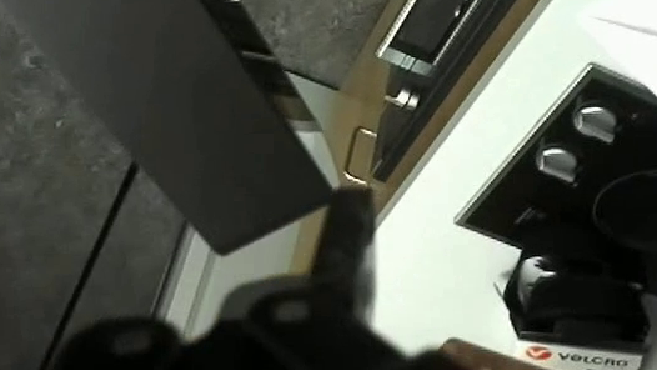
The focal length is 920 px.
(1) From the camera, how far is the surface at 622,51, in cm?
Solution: It's about 82 centimeters away.
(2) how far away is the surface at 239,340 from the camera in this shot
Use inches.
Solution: The depth is 5 inches.
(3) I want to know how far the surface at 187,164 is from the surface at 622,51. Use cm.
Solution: Roughly 70 centimeters.
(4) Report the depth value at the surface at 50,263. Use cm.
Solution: It's roughly 290 centimeters from the lens.
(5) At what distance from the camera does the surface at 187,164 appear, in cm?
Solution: 21 centimeters.
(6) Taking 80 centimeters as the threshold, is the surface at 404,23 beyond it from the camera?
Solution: Yes
